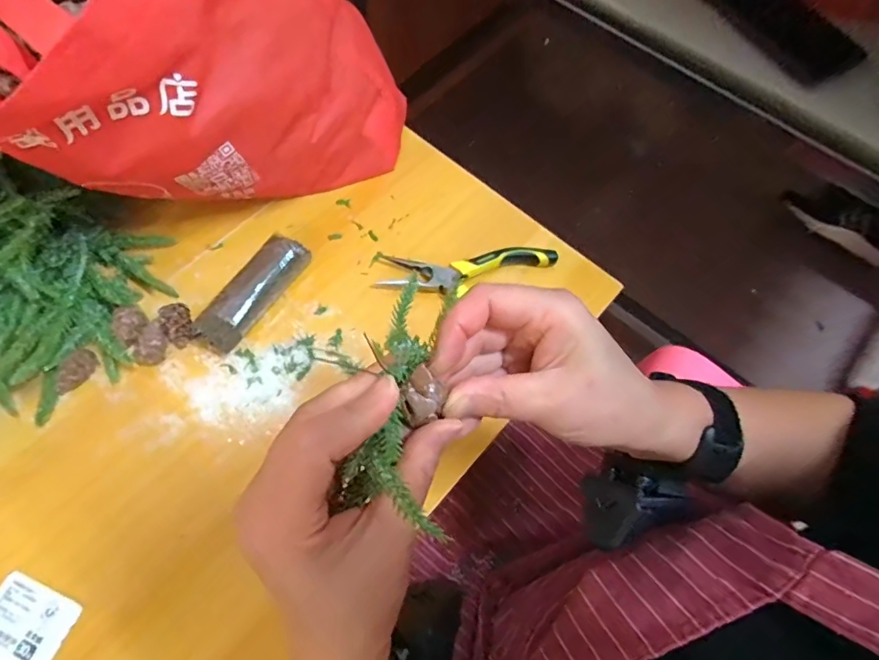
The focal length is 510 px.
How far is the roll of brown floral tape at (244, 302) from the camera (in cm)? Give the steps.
Edge pixels: (297, 241), (206, 344)
Physical size ≈ 11.3 cm
Apparent size = √((297 − 206)² + (344 − 241)²) = 137 px
Distance = focal length × physical size ÷ apparent size = 510 × 11.3 ÷ 137 = 42.1 cm
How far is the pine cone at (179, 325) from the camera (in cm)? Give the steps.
Edge pixels: (163, 305), (185, 346)
Physical size ≈ 3.8 cm
Apparent size = √((185 − 163)² + (346 − 305)²) = 47 px
Distance = focal length × physical size ÷ apparent size = 510 × 3.8 ÷ 47 = 41.2 cm
